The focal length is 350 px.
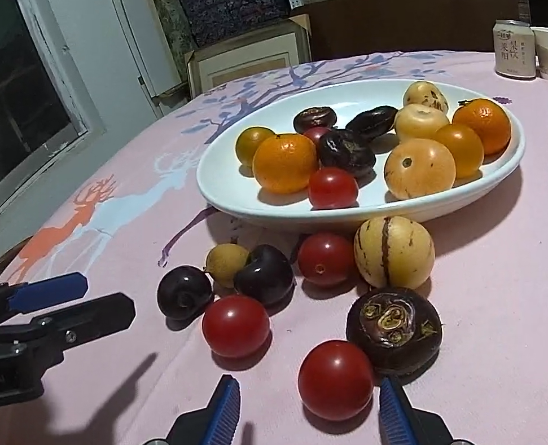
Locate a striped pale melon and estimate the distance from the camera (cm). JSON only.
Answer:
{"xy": [394, 252], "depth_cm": 14.2}

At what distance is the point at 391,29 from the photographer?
1.16 m

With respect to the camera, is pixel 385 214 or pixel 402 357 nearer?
pixel 402 357

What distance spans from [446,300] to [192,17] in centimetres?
191.7

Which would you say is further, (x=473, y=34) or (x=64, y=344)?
(x=473, y=34)

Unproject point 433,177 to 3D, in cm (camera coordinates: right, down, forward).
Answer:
(8.7, -2.8, 17.9)

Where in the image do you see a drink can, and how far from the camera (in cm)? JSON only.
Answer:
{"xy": [514, 49], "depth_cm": 37.0}

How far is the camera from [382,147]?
0.27m

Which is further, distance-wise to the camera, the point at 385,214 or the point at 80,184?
the point at 80,184

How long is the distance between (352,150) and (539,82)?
39.1cm

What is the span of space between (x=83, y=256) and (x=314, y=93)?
0.29 meters

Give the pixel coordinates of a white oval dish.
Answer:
[219, 182]

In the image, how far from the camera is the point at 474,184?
0.16 meters

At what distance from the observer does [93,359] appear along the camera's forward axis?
19.4 cm

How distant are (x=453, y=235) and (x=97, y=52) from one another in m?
1.62

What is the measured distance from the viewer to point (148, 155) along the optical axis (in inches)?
19.05

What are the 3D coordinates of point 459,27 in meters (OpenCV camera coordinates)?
(0.647, -0.779, 1.026)

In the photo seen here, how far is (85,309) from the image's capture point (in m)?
0.14

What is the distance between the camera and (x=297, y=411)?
12.8cm

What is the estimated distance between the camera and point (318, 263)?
16.8cm

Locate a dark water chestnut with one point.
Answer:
(394, 331)
